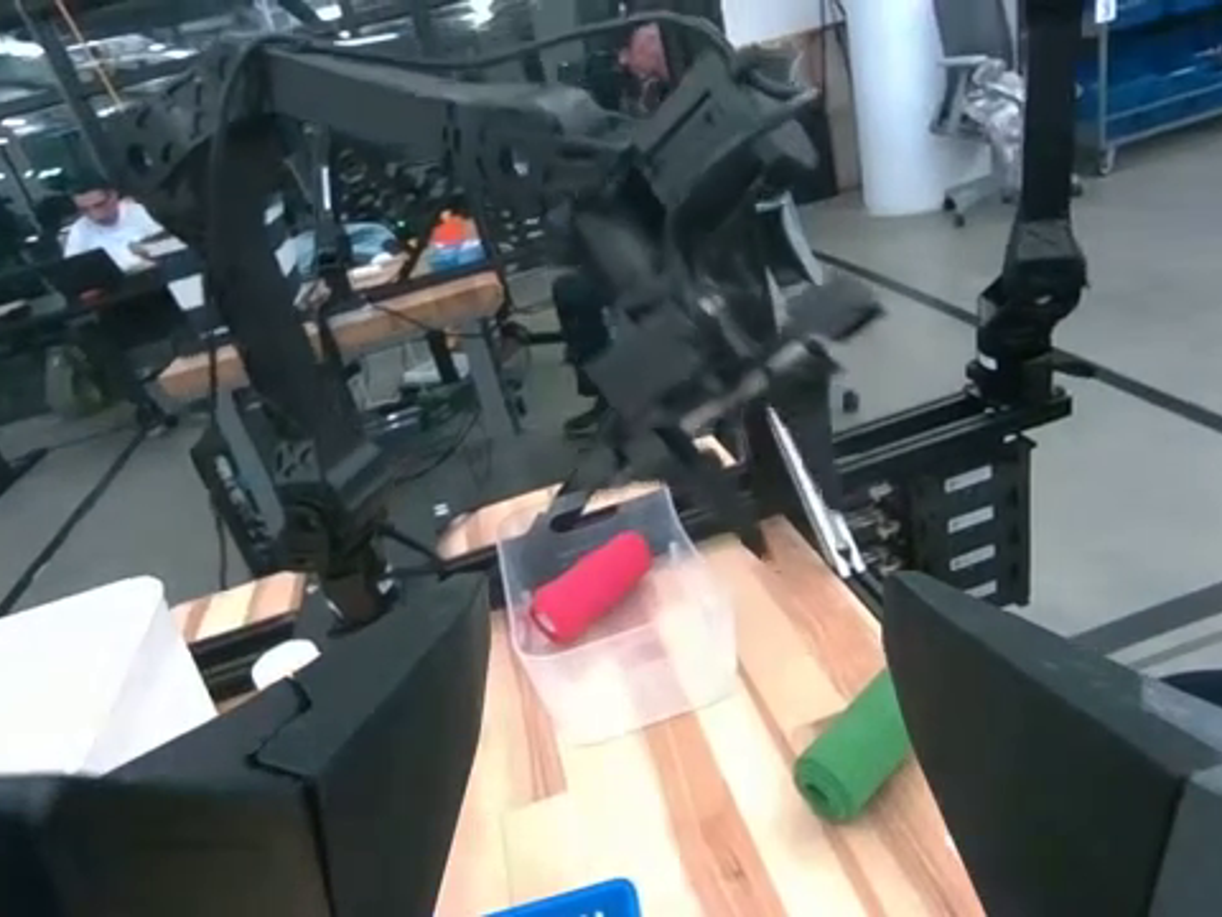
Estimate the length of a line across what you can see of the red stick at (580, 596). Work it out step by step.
Real span ~ 11.0 cm
Edges: (539, 628), (649, 546)
Span in pixels = sqrt((649 - 539)**2 + (628 - 546)**2) = 137 px
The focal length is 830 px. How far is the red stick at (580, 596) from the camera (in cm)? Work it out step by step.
Distance from the camera = focal length * real span / span in pixels = 830 * 11.0 / 137 = 66.6 cm
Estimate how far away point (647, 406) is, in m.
0.418
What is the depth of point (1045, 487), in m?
2.129
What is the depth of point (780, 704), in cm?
52.6
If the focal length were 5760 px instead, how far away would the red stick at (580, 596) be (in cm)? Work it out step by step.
Distance from the camera = focal length * real span / span in pixels = 5760 * 11.0 / 137 = 462.5 cm
